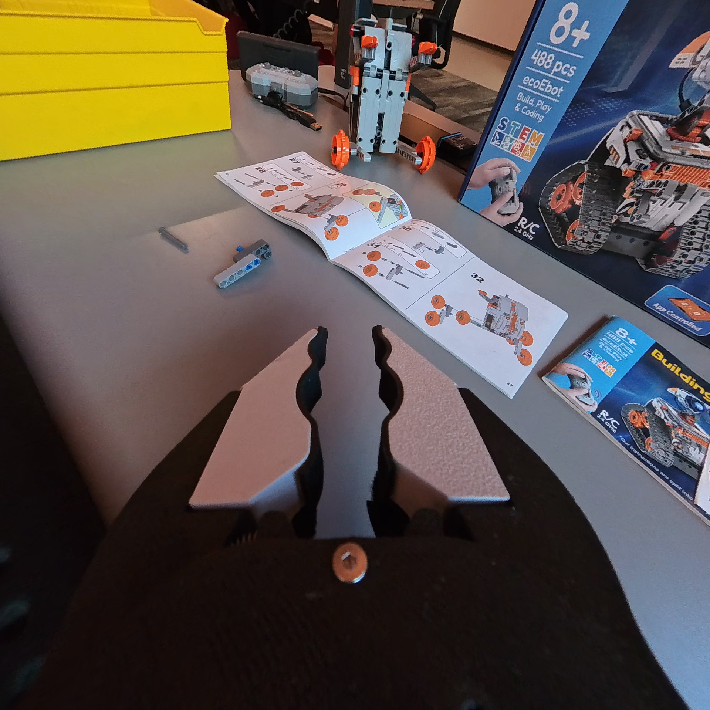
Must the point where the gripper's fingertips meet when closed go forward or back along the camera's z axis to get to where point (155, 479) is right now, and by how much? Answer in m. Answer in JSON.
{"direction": "back", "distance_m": 0.085}

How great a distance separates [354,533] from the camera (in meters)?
0.15

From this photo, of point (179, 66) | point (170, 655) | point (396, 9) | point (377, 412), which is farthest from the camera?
point (396, 9)

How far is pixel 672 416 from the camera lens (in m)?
0.22

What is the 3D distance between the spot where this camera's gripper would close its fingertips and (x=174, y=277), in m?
0.17

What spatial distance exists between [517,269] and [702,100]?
0.499ft

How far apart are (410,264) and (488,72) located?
550.0 cm

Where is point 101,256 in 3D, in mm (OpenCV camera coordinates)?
(-199, -77, 235)

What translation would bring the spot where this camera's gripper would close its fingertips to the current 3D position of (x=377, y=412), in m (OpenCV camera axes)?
(0.016, 0.050, 0.036)

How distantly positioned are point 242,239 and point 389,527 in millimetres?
256

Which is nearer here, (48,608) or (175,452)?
(175,452)

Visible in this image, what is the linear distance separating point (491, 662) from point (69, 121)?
0.48 meters

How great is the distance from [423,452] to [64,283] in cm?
27.7

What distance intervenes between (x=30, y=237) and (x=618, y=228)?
500mm

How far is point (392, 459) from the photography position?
0.07m

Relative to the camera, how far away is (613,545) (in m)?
0.16

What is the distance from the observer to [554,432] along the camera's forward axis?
0.20 m

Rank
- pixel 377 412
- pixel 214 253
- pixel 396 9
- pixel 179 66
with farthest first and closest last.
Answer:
pixel 396 9, pixel 179 66, pixel 214 253, pixel 377 412

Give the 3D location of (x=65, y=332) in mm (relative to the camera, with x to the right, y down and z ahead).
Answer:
(-186, -14, 192)

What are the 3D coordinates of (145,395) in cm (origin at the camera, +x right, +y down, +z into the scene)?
(-12.3, 2.4, 17.5)

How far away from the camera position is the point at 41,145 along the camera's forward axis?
294mm

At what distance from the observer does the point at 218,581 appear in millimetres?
48

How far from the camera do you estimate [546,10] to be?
0.24 metres

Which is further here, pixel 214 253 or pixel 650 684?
pixel 214 253

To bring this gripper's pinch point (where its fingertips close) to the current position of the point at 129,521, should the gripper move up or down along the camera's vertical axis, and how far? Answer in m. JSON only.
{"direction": "down", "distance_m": 0.047}

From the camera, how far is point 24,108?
26.9cm

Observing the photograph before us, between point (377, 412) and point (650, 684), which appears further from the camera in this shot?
point (377, 412)
